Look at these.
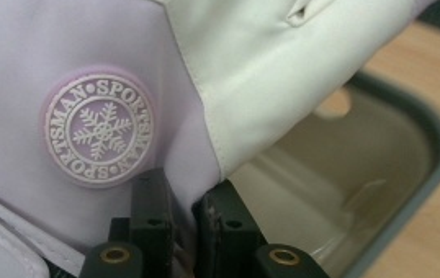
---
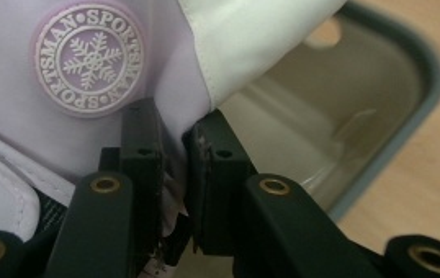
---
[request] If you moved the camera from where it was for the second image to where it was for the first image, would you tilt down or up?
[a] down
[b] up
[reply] [b] up
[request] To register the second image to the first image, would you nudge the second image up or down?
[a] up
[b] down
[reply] [b] down
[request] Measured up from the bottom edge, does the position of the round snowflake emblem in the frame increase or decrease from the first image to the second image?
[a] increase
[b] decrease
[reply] [a] increase
